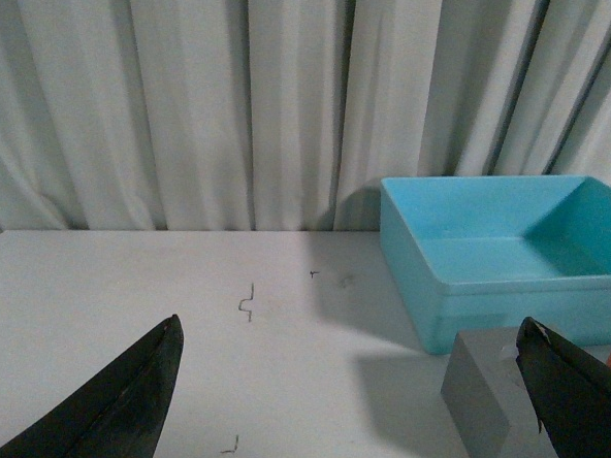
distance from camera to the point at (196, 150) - 54.9 cm
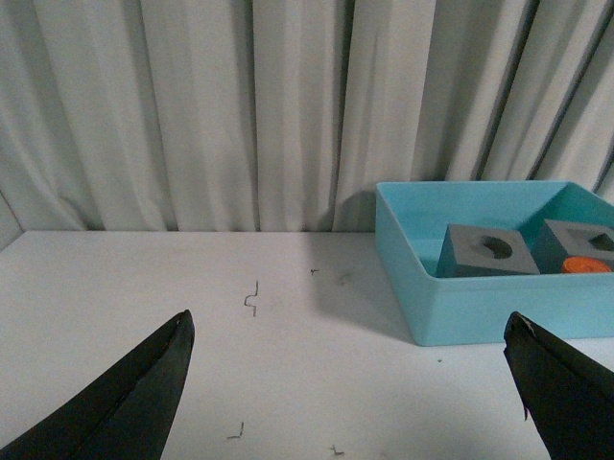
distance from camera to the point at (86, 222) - 62.4 cm
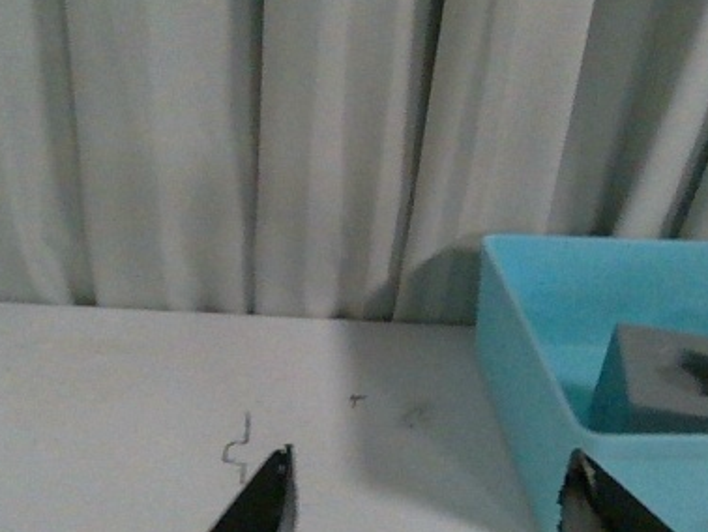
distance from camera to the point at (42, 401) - 52.3 cm
